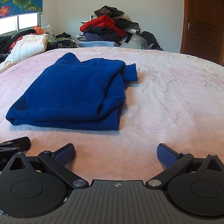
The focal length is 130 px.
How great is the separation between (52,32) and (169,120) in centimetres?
264.4

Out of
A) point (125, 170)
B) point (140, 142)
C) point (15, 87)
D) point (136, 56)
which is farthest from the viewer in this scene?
point (136, 56)

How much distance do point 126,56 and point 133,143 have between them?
0.456m

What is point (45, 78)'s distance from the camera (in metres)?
0.220

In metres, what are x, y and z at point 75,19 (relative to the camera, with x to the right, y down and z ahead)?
(-0.811, -1.984, 2.122)

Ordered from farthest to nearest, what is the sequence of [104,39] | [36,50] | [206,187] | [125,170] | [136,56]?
[104,39], [36,50], [136,56], [125,170], [206,187]

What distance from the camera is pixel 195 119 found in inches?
7.18

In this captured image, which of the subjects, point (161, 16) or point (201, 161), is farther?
point (161, 16)

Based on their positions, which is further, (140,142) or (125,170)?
(140,142)

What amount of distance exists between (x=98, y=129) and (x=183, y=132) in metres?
0.121

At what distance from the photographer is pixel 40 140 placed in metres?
0.150

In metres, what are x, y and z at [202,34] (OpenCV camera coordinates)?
(1.552, -1.385, 1.510)

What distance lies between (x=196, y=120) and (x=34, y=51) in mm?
913

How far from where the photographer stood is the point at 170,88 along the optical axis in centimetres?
26.8

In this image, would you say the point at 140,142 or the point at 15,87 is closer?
the point at 140,142

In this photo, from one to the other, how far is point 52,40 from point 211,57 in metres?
2.949

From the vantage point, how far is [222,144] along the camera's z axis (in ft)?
0.435

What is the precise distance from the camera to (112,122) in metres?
0.167

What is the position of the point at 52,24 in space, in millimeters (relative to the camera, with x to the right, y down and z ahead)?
(-1353, -1940, 2118)

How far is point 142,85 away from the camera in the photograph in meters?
0.278

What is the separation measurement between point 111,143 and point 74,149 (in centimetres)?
4.5

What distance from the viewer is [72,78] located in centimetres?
21.5

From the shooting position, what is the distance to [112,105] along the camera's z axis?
18.0 cm
